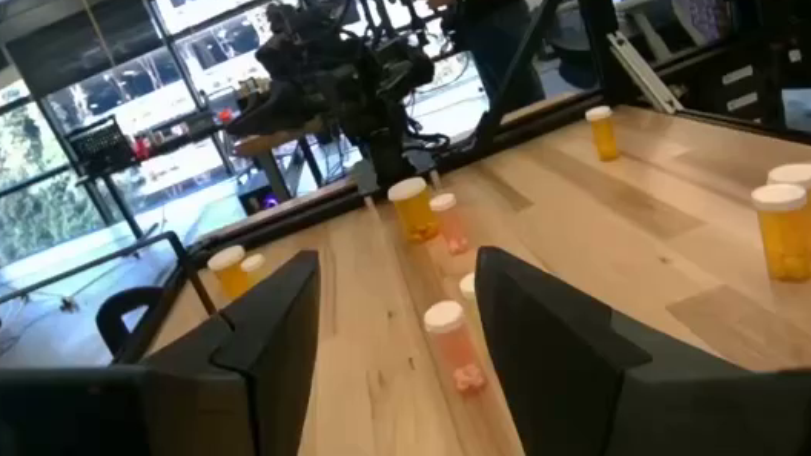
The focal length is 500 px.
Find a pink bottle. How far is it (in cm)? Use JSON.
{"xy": [446, 326], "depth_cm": 32.3}
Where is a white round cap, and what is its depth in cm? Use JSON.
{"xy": [404, 189], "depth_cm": 58.2}
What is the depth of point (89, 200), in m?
3.954
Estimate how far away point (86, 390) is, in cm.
3.6
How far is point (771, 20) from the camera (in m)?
0.707
